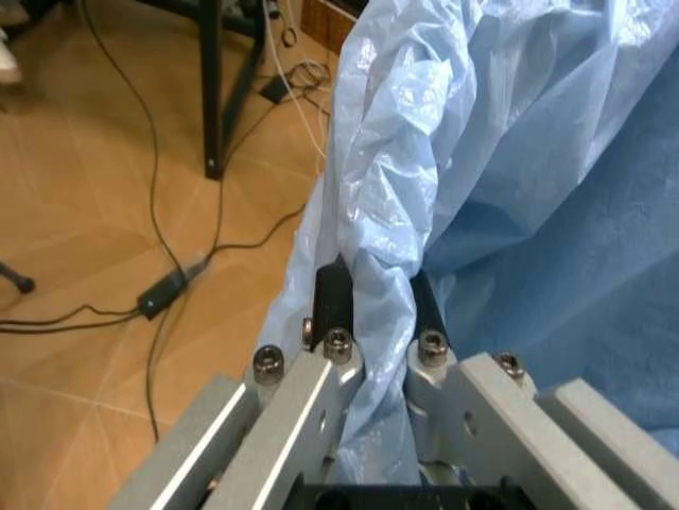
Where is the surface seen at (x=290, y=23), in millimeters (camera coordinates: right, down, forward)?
(-283, -1015, 1992)

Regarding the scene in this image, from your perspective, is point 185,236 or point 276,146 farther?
point 276,146

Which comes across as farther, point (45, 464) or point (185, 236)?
point (185, 236)

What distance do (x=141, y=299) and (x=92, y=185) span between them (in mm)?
404

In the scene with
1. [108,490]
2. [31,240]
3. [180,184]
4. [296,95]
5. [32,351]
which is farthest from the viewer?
[296,95]

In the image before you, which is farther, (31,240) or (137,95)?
(137,95)

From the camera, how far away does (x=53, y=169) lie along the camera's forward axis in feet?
3.532

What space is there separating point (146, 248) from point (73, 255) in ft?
0.598

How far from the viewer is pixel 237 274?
3.402ft

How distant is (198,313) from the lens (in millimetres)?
945

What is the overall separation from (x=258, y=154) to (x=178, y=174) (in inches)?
11.70

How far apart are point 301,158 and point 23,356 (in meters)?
0.955

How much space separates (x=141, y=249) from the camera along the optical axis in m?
1.005

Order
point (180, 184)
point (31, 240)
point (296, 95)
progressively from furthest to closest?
point (296, 95) → point (180, 184) → point (31, 240)

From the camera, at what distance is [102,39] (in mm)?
1491

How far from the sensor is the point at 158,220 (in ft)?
3.517

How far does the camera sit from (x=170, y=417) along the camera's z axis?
788mm

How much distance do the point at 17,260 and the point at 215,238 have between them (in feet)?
1.646

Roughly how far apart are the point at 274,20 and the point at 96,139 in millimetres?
1147

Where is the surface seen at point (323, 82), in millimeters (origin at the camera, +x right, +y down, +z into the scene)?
(-79, -657, 1727)

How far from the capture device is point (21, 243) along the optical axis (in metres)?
0.927

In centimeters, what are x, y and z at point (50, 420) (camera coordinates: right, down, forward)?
(-63.1, 26.7, 74.3)

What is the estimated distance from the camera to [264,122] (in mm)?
1448
